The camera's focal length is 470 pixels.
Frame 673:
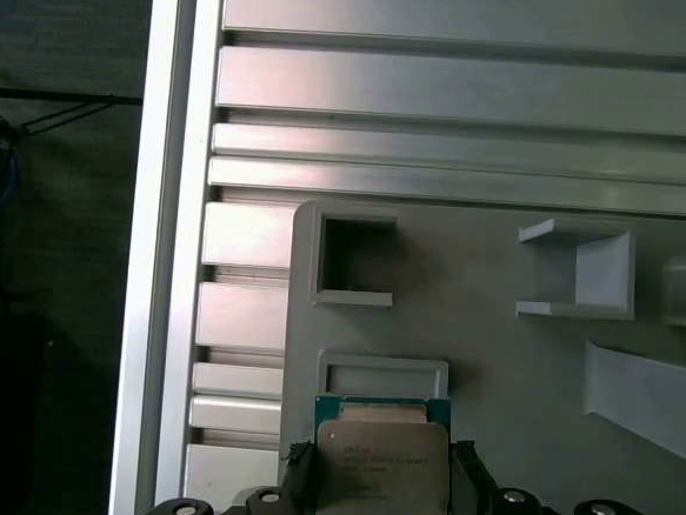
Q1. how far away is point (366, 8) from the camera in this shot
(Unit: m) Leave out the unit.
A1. 0.237

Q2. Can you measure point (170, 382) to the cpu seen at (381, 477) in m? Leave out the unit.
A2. 0.129

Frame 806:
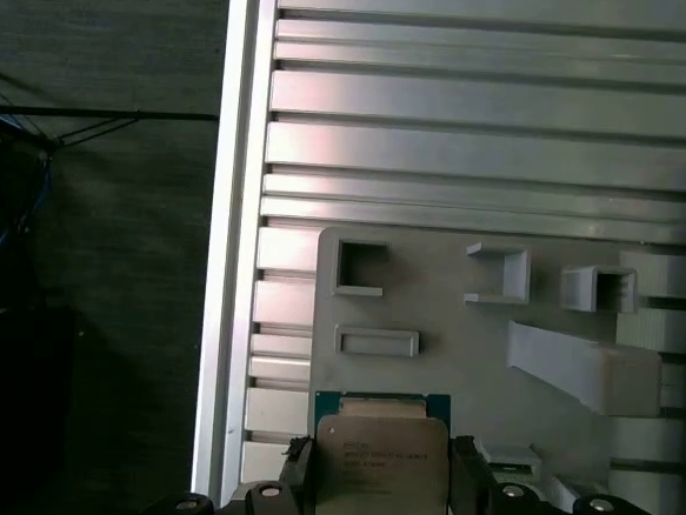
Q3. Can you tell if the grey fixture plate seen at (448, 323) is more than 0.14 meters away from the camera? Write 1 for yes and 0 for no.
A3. 1

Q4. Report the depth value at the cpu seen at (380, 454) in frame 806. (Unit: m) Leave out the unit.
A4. 0.149

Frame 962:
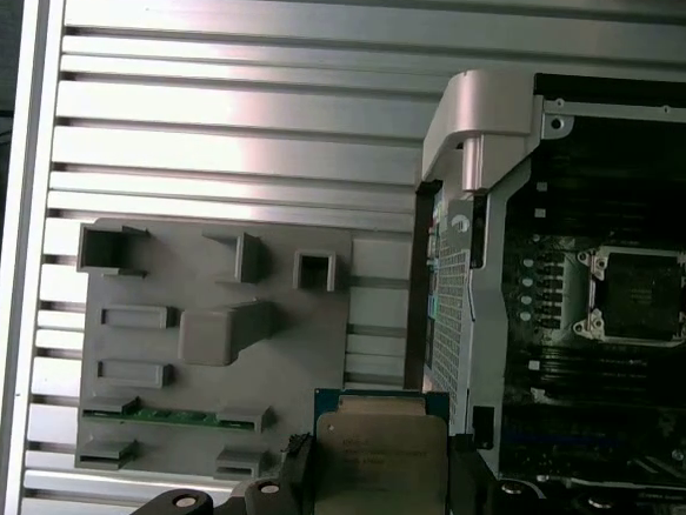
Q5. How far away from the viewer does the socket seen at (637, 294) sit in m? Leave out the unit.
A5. 0.355

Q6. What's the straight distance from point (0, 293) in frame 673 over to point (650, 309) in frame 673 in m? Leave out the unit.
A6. 1.265

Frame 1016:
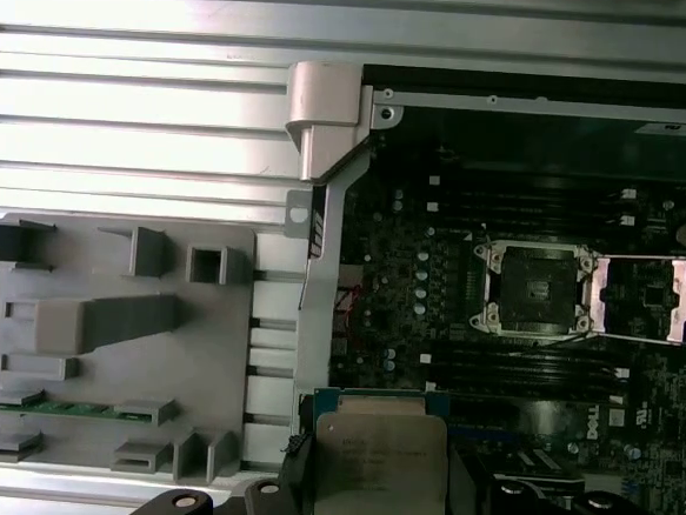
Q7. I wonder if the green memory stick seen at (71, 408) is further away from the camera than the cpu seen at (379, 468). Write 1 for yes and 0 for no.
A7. 1

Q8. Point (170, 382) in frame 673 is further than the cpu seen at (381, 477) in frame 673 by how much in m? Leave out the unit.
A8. 0.083

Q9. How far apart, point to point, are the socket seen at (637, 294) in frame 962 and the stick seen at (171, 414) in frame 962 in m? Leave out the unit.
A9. 0.379

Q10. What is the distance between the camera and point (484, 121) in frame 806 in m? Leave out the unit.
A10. 0.347

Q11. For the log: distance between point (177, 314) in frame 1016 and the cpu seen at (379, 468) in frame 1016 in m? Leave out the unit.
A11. 0.283

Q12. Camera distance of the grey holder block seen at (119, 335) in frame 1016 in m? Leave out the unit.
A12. 0.299

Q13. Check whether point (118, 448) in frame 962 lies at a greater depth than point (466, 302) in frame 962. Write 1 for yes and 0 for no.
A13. 1

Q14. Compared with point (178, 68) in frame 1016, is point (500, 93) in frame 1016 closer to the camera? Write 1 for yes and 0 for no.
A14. 1

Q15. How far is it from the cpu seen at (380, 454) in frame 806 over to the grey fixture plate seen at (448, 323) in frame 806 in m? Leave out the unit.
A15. 0.196

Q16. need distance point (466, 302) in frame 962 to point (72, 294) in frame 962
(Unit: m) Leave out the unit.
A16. 0.339

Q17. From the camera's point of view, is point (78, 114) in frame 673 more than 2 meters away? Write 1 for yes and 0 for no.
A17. 0

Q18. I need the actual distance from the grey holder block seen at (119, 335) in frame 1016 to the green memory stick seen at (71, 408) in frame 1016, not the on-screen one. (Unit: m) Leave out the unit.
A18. 0.126

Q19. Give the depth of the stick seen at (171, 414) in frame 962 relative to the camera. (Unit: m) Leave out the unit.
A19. 0.372

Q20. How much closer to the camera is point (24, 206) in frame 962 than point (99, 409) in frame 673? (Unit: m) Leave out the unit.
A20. 0.651

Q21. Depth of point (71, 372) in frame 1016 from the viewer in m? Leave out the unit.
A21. 0.385

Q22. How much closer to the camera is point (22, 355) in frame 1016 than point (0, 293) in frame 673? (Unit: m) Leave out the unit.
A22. 0.689

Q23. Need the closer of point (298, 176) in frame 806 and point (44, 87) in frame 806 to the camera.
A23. point (298, 176) in frame 806

